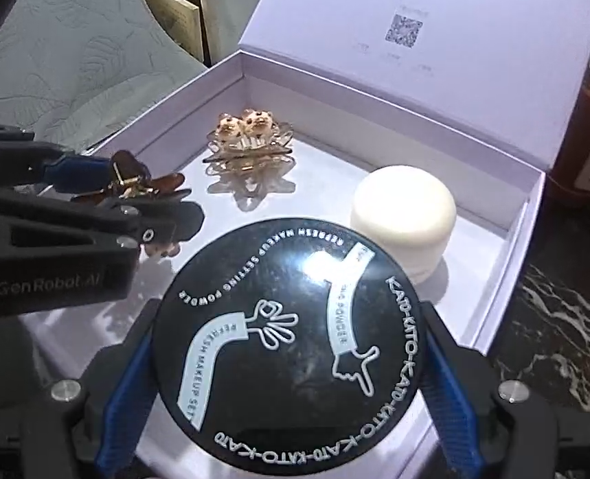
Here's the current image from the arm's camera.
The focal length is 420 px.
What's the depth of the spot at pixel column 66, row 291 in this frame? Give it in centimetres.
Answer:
10.7 cm
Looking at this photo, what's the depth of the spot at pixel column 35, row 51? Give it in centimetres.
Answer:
63.9 cm
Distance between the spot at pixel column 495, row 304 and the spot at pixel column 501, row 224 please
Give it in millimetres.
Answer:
89 mm
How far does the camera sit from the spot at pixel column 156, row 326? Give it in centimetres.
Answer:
10.2 cm
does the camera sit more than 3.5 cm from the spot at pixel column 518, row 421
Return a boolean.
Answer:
True
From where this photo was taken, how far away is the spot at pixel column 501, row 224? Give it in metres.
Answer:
0.245 m
